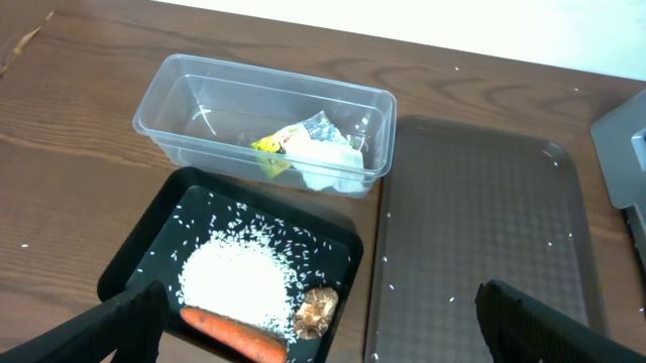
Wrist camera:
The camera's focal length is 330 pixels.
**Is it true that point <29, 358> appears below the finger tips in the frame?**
Yes.

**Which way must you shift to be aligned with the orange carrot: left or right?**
left

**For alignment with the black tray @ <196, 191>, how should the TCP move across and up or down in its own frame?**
Go 182 millimetres left and 143 millimetres down.

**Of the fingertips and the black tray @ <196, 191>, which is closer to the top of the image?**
The black tray @ <196, 191> is closer to the top edge than the fingertips.

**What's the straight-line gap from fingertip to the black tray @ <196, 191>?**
409 millimetres.

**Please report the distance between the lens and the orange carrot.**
Somewhere near 360 millimetres.

